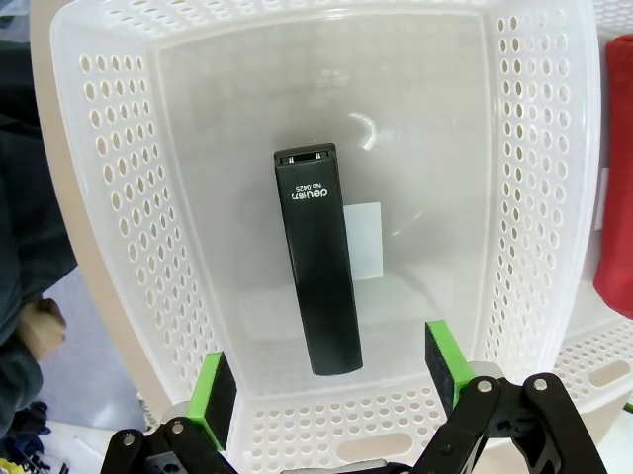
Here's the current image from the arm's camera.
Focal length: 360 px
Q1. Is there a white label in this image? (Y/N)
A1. Y

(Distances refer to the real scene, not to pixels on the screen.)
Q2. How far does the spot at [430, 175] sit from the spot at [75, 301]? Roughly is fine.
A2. 1506 millimetres

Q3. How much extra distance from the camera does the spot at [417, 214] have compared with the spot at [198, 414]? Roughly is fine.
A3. 106 millimetres

